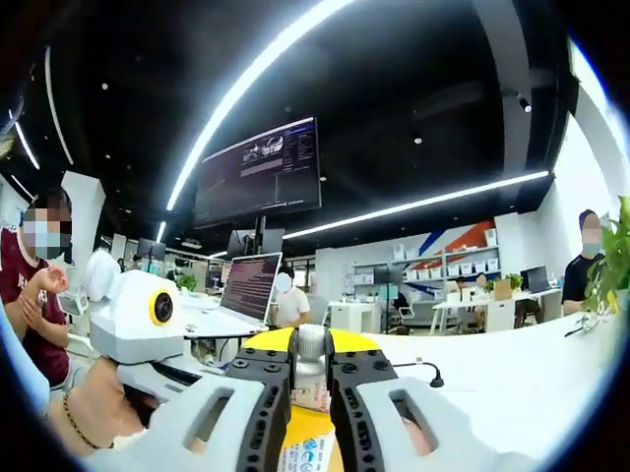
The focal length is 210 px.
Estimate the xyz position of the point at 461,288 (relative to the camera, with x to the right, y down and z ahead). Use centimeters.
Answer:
(222.8, 79.3, 245.3)

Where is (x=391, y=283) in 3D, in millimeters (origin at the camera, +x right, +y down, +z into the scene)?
(1522, 925, 3729)

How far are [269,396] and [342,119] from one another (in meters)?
2.637

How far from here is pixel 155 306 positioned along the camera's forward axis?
103mm

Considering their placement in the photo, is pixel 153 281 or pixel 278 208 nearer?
pixel 153 281

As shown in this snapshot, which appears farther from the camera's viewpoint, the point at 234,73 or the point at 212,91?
the point at 212,91

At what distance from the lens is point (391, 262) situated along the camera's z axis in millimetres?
5114

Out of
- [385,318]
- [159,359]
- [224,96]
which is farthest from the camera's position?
[385,318]

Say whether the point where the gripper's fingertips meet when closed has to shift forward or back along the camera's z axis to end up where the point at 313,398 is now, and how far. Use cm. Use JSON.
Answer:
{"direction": "back", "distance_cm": 3.8}

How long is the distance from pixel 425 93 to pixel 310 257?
5.306m

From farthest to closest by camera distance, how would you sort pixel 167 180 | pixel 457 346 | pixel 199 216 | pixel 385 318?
1. pixel 385 318
2. pixel 167 180
3. pixel 199 216
4. pixel 457 346

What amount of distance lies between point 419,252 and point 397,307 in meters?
1.712

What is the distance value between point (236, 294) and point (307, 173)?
1.634ft

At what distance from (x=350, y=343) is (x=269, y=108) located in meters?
2.551

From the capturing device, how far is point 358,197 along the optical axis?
3888 millimetres

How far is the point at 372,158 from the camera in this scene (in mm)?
2854

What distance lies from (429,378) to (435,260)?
15.887ft

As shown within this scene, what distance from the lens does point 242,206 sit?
713mm

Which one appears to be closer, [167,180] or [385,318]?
[167,180]

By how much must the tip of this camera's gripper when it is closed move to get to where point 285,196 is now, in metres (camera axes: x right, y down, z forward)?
(-0.095, -0.181, 0.521)

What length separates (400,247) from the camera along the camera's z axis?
512.0cm

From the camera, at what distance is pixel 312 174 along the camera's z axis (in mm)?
625

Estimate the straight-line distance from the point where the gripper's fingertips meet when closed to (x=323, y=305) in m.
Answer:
2.567

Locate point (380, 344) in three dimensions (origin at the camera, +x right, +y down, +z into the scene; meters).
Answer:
(0.302, 0.484, 0.795)

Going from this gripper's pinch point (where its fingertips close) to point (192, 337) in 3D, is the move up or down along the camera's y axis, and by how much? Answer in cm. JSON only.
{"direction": "down", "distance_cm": 18.6}

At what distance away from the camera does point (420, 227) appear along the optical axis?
488.3 cm

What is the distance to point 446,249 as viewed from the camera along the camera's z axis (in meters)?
4.289
